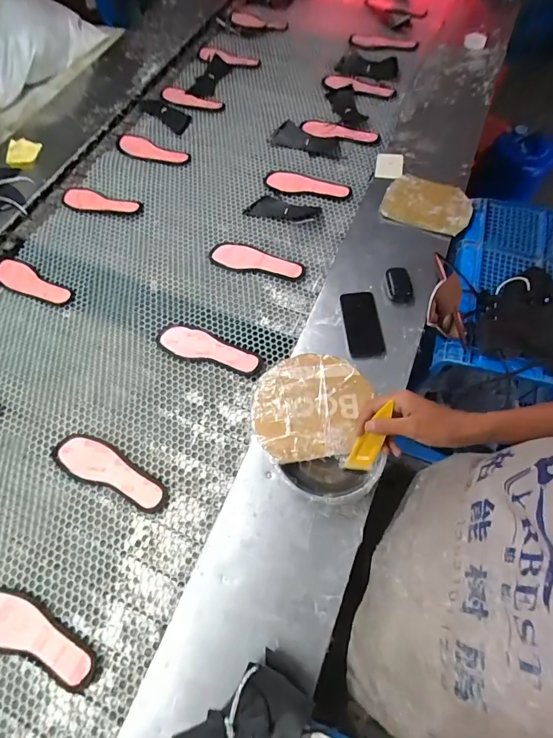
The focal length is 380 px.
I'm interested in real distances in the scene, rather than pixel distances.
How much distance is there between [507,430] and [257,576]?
1.467 feet

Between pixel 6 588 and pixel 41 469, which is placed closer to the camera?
pixel 6 588

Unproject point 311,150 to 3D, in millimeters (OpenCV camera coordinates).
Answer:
(100, -630, 1096)

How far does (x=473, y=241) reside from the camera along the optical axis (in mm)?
924

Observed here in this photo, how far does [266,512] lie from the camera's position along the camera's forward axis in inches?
26.60

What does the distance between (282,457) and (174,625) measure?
0.318m

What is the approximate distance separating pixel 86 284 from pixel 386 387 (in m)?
0.753

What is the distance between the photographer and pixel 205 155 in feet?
3.657

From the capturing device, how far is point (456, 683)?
36.0cm

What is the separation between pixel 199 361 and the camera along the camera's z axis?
83.6 cm

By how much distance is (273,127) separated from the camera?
1.146 meters

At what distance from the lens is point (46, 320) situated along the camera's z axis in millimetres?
892

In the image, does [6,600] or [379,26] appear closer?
[6,600]

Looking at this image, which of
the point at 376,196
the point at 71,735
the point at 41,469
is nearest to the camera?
the point at 71,735

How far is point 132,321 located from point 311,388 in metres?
0.465

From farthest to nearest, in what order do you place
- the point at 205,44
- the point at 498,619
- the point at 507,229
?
the point at 205,44, the point at 507,229, the point at 498,619

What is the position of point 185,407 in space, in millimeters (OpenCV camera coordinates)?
(-192, 80, 798)

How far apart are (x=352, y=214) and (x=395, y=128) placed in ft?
1.142

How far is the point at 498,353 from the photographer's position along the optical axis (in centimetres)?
78.9

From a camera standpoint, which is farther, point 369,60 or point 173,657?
point 369,60

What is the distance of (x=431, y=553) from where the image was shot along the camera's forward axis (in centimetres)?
49.7

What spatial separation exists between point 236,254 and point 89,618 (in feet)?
2.596

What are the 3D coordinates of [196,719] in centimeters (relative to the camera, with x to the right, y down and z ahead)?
(-11.7, 51.4, 55.9)
